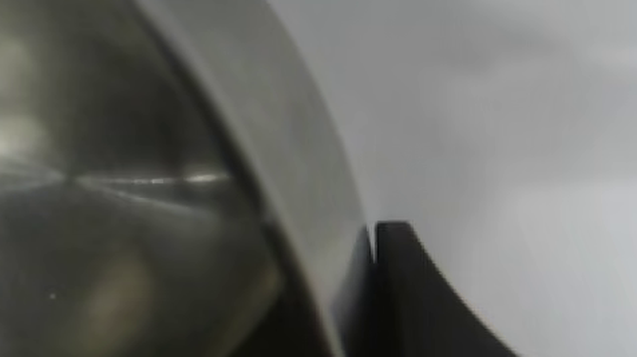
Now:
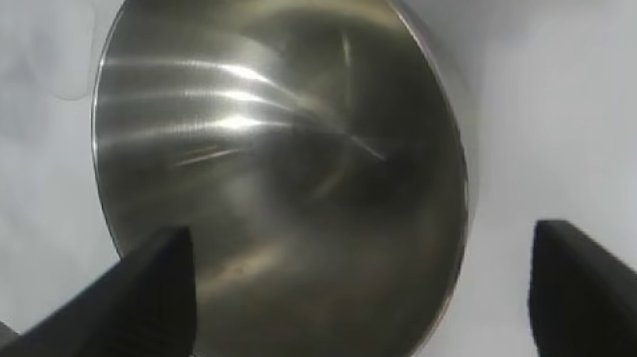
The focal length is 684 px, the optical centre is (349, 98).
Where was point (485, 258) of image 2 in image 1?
hidden
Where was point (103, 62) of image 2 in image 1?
out of view
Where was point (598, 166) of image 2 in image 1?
[566, 124]
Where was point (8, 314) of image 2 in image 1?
out of view
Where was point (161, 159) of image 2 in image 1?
out of view
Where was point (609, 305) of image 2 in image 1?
on the gripper
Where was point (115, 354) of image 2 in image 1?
on the gripper
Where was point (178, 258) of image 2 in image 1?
on the gripper
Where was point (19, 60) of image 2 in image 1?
out of view
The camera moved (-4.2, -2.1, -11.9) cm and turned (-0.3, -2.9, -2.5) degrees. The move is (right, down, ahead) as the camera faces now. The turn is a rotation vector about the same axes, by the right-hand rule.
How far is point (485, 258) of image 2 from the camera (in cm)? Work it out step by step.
In image 1: hidden, so can't triangulate
Depth by eye ≈ 32.6 cm
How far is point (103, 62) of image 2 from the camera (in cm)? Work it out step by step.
In image 1: out of view, so can't triangulate
Depth by eye ≈ 32.8 cm
